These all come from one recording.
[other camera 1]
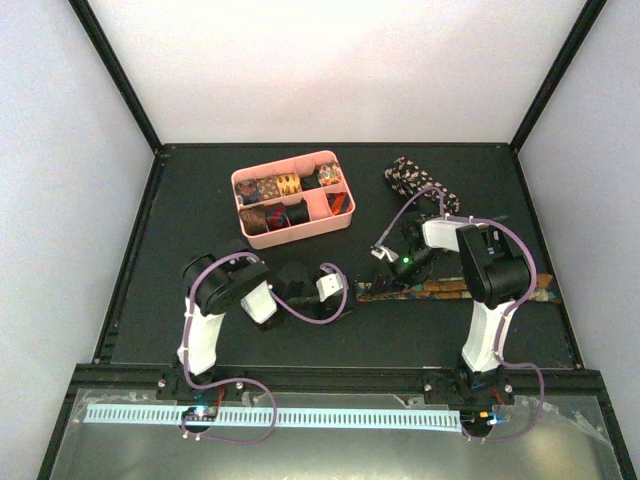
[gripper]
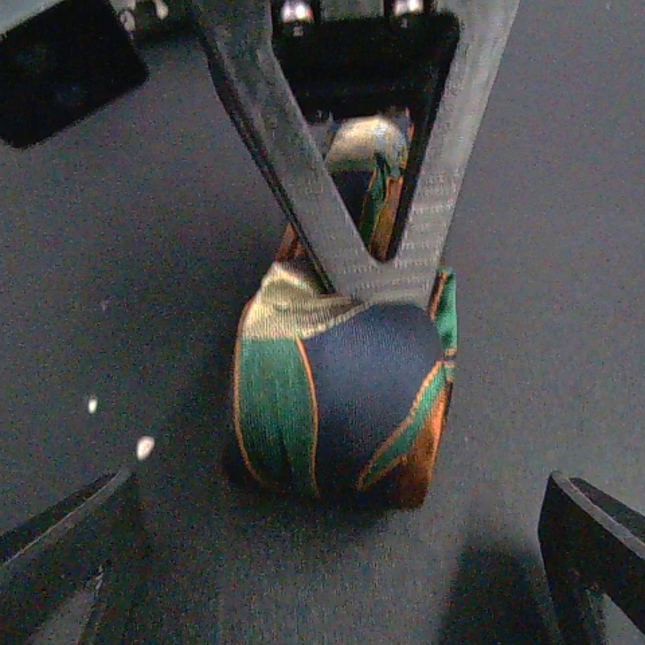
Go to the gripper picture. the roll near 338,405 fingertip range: 21 millimeters
